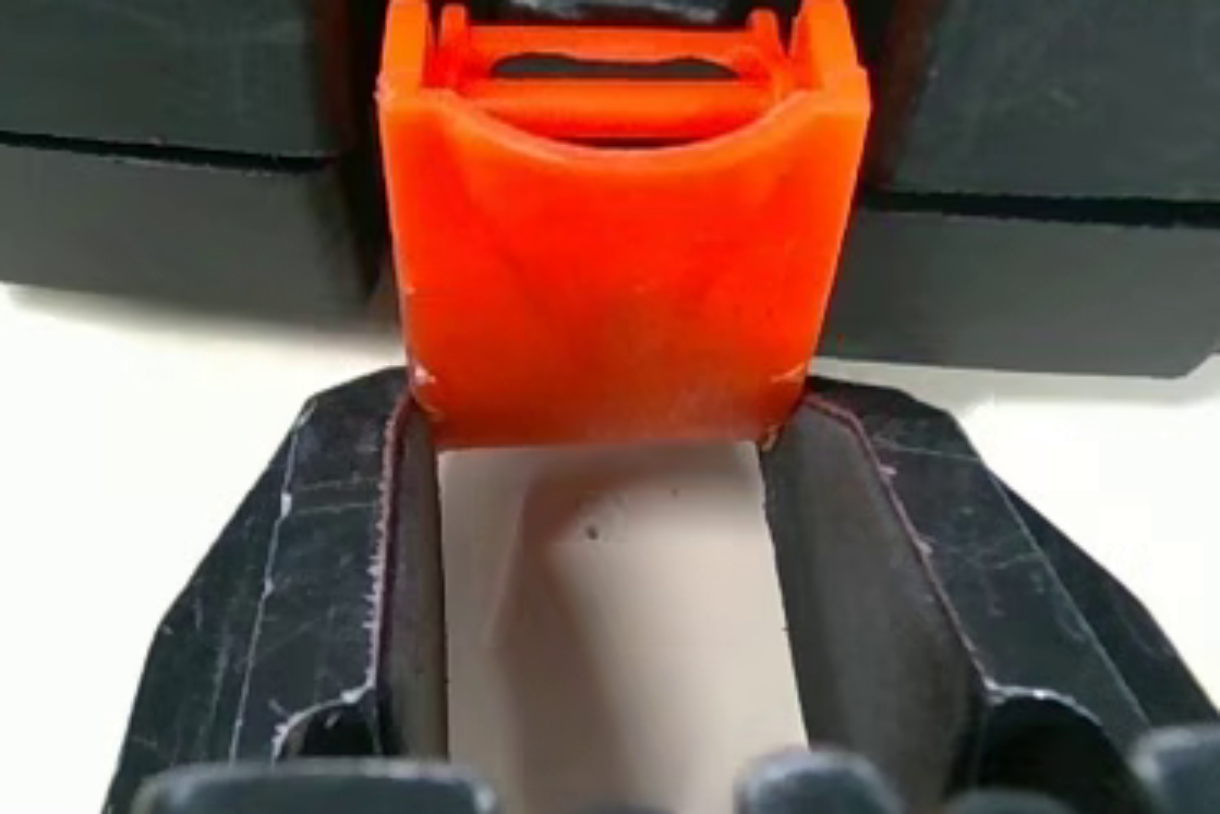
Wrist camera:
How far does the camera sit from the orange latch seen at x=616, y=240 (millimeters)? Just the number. 81
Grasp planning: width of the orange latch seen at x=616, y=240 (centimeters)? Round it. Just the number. 3
